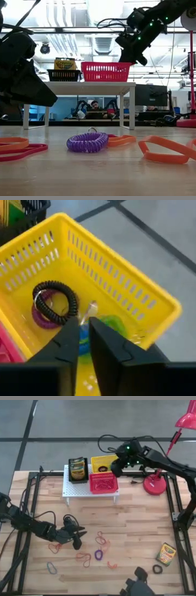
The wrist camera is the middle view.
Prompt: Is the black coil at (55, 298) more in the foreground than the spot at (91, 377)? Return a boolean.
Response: false

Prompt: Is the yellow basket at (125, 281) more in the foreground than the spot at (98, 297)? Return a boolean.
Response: true

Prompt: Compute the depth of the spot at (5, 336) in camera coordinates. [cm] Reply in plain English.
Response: In this image, the depth of the spot at (5, 336) is roughly 13.2 cm.

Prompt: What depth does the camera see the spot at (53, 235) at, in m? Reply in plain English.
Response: The camera is separated from the spot at (53, 235) by 0.190 m.

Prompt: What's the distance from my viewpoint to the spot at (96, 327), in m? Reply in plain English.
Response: Looking through the camera, the spot at (96, 327) is about 0.091 m away.

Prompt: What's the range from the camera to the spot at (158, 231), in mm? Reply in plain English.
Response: In camera coordinates, the spot at (158, 231) has a depth of 946 mm.

